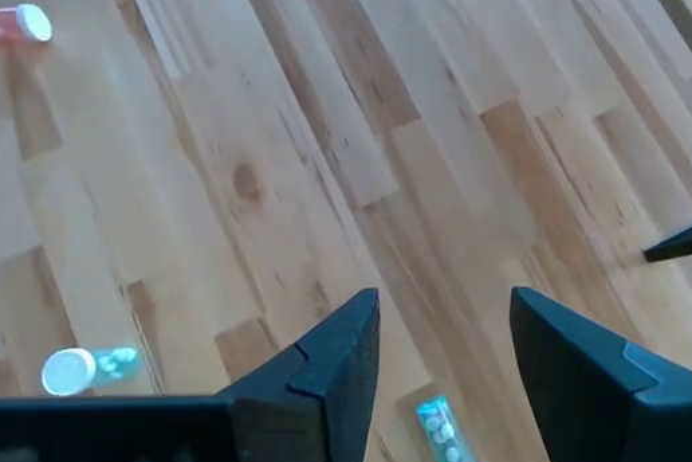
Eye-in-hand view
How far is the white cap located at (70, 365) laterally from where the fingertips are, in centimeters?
21.2cm left

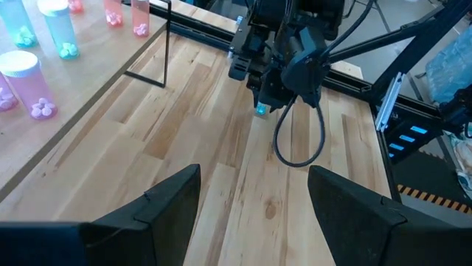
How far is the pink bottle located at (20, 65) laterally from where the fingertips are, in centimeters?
18.7cm left

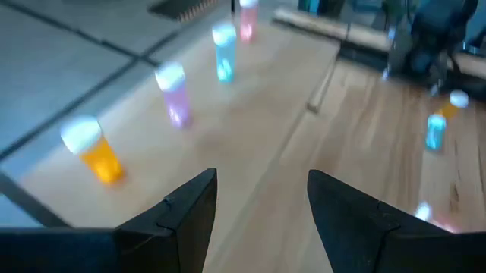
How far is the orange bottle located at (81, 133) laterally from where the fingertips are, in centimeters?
13.3cm left

